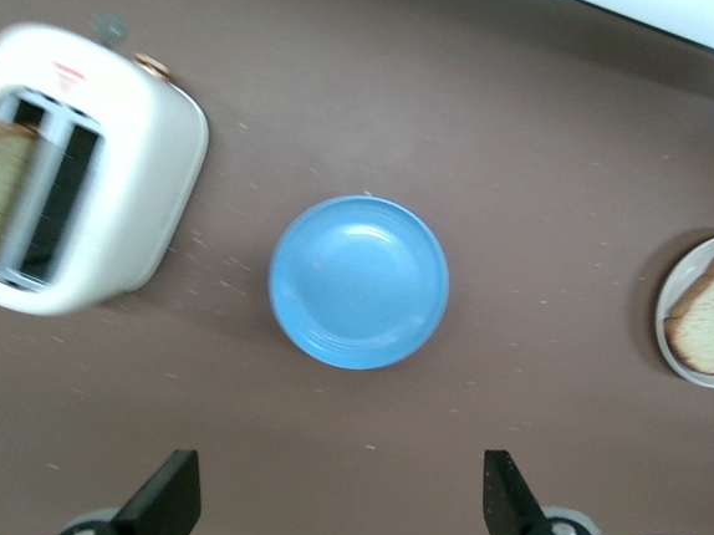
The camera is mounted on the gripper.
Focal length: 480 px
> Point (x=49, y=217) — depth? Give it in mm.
397 millimeters.
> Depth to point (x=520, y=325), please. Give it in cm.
58.1 centimeters.
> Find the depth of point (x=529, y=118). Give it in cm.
54.5 centimeters.
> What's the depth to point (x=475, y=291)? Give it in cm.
57.2 centimeters.
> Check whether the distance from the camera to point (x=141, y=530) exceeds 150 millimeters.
No.
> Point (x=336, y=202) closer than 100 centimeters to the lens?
Yes.
